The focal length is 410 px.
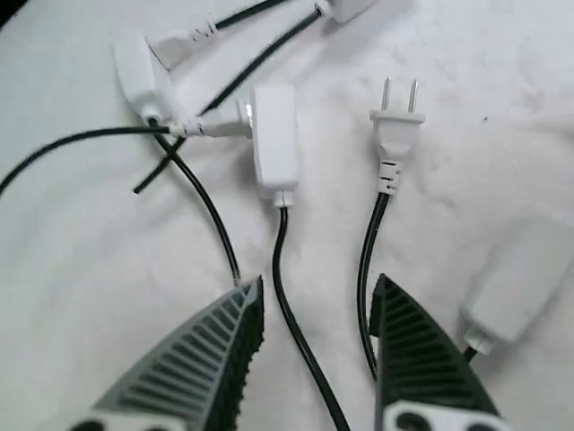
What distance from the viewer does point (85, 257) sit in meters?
0.208

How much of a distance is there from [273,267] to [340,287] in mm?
30

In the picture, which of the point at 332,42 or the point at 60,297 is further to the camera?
the point at 60,297

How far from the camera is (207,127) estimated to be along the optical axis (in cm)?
16.8

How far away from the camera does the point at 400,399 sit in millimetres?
83

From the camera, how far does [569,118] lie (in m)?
0.157

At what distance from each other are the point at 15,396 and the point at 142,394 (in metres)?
0.176

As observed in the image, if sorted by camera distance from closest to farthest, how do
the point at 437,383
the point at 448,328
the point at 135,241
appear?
1. the point at 437,383
2. the point at 448,328
3. the point at 135,241

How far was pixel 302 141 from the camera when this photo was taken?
0.601 ft

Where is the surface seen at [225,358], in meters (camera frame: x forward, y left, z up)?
(0.095, 0.012, -0.034)

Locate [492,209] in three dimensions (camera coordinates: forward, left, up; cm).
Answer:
(15.9, -8.3, 0.0)

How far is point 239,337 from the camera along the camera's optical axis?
105 millimetres

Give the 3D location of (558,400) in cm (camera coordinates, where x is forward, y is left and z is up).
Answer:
(14.5, -10.0, -6.8)

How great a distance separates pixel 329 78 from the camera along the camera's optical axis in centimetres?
18.4

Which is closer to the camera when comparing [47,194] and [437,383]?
[437,383]

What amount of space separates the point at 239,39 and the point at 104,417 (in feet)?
0.568

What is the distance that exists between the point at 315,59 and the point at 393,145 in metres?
0.055

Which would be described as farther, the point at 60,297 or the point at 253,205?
the point at 60,297

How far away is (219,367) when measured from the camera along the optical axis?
0.303 feet

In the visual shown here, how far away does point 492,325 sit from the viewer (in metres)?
0.146

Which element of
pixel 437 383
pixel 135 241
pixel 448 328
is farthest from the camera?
pixel 135 241

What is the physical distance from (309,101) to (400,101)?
0.129 ft
